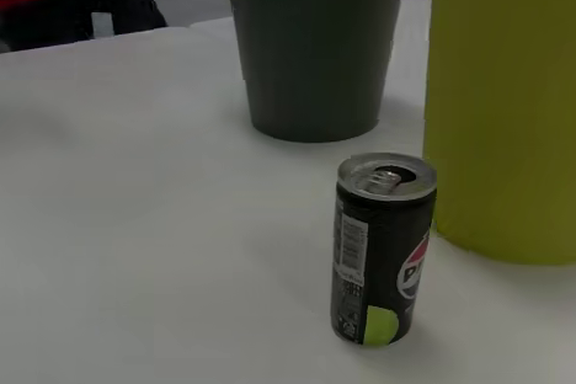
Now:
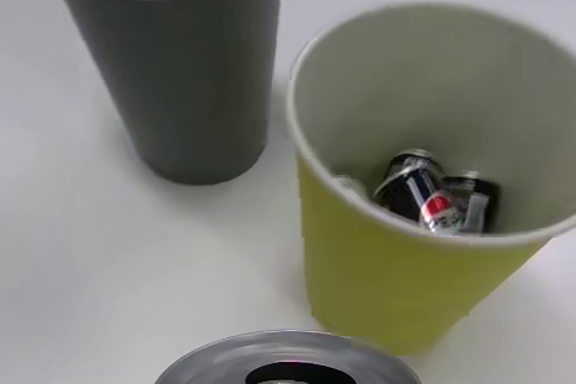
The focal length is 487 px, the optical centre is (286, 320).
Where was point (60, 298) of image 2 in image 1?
[150, 193]
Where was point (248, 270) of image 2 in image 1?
hidden
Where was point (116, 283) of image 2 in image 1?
[210, 190]
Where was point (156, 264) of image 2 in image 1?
[255, 182]
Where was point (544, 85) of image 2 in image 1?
out of view
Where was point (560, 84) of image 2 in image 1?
out of view
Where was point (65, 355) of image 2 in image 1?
[142, 227]
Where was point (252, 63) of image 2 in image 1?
out of view
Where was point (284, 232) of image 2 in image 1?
hidden
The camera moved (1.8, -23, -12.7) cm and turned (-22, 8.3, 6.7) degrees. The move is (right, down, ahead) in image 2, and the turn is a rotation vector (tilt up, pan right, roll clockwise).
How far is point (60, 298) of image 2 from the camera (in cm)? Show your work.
Same point in image 1: (150, 193)
Lens distortion: small
Corrected for the turn = (150, 193) rotated by (22, -8.3, -6.7) degrees = (1, -31)
Shift in y = -31 - 298 = -329 px
Pixels from centre = -31 - 320 = -351 px
Depth = (focal length × move down - pixels from centre × move ahead) / shift = (487 × (-23) - (-351) × (-12.7)) / (-329) = (-11201 - 4457.7) / (-329) = -15658.7 / (-329) = 47.6 cm
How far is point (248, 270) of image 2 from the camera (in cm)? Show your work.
Same point in image 1: hidden, so can't triangulate
Depth ≈ 50.4 cm
